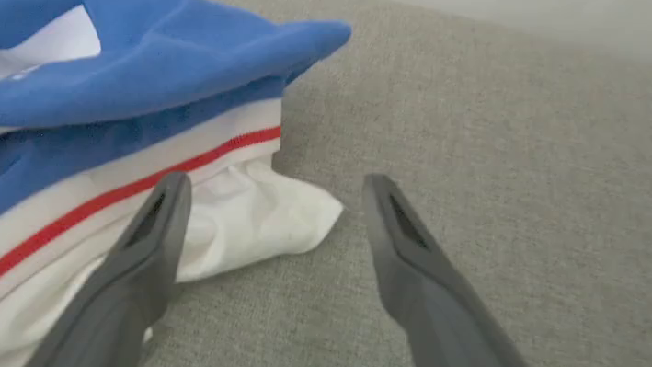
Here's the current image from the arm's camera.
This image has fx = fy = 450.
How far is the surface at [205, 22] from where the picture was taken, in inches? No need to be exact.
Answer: Maybe 6 inches.
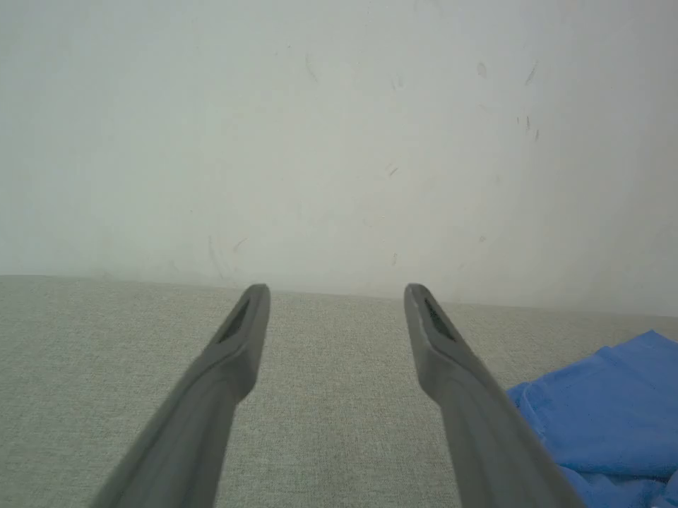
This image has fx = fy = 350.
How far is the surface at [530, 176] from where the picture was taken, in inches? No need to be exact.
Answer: Maybe 18 inches.
